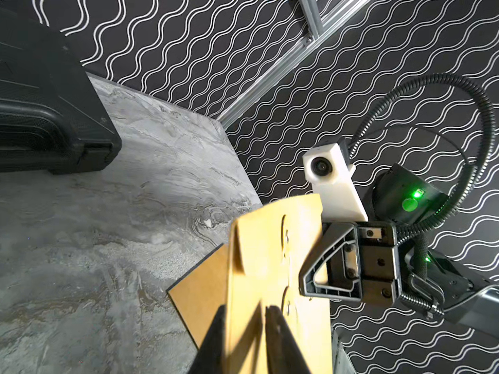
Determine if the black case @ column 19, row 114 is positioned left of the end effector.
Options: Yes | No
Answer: Yes
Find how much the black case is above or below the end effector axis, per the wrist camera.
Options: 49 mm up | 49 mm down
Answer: 49 mm up
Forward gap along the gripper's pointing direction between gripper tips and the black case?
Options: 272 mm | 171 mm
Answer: 171 mm
